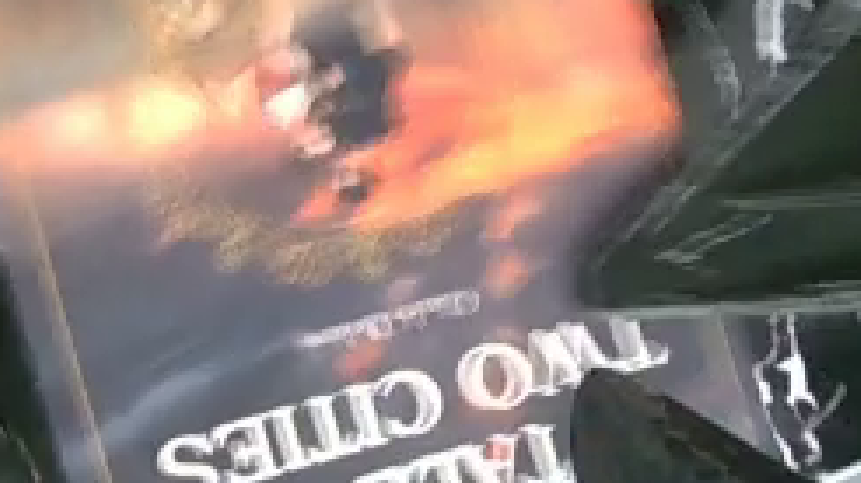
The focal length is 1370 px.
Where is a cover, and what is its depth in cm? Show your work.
Pixel: (323, 250)
Endpoints: (21, 356), (669, 153)
Size in the image = sqrt((669 - 21)^2 + (356 - 153)^2) = 679 px
Actual size ≈ 14.9 cm
Depth = focal length * actual size / size in the image = 1370 * 14.9 / 679 = 30.1 cm
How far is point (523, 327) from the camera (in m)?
0.296
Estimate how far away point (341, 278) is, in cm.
29.6
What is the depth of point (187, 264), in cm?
29.7
